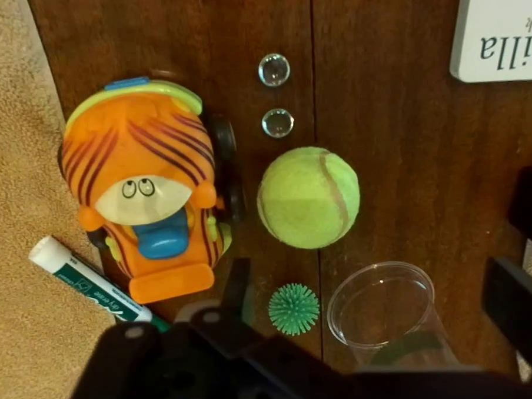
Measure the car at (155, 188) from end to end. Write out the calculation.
Actual size ≈ 12.2 cm
Edges: (128, 79), (182, 294)
Size in the image = √((182 − 128)² + (294 − 79)²) = 222 px
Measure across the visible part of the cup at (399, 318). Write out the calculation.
Actual size ≈ 8.8 cm
Edges: (338, 339), (434, 308)
Size in the image = √((434 − 338)² + (339 − 308)²) = 101 px
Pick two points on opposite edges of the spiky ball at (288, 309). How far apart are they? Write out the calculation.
Actual size ≈ 3.9 cm
Edges: (267, 309), (319, 309)
Size in the image = 319 − 267 = 52 px
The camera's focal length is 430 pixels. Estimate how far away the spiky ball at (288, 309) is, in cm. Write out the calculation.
Depth = focal length × actual size ÷ size in the image = 430 × 3.9 ÷ 52 = 32.2 cm
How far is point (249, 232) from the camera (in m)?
0.309
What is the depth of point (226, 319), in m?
0.114
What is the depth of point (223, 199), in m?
0.271
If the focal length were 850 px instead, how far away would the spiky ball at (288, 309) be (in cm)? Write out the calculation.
Depth = focal length × actual size ÷ size in the image = 850 × 3.9 ÷ 52 = 63.8 cm
